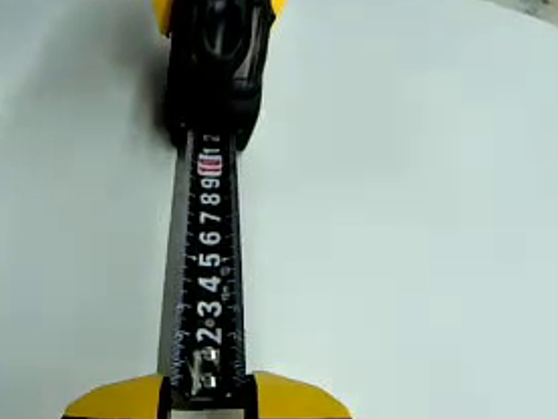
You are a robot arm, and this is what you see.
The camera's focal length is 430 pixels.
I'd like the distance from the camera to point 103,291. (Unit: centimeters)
14.2 centimeters, roughly.

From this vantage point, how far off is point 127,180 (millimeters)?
Maybe 179 millimeters.

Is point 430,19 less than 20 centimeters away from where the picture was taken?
no

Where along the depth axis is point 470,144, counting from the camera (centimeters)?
Looks like 24.8 centimeters.

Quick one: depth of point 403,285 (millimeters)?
Approximately 167 millimeters.

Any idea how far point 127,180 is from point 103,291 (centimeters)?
approx 5.7 centimeters

